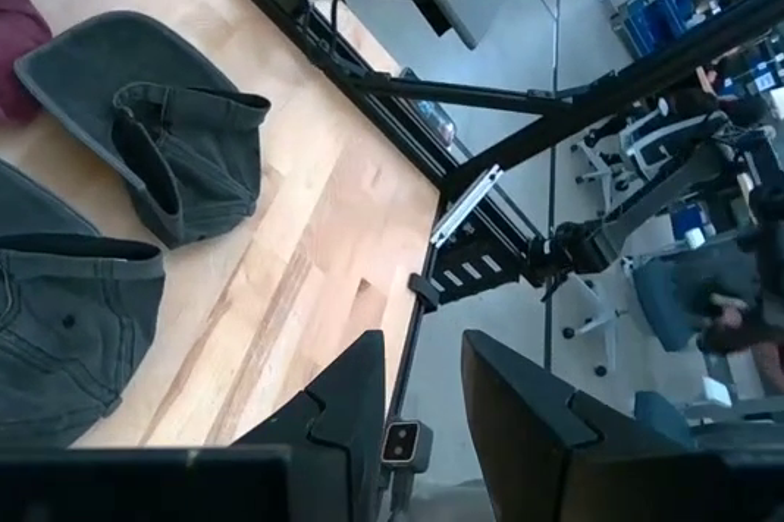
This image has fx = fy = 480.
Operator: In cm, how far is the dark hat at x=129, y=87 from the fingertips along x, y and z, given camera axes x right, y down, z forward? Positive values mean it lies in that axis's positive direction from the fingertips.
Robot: (-22.9, -17.5, 30.9)
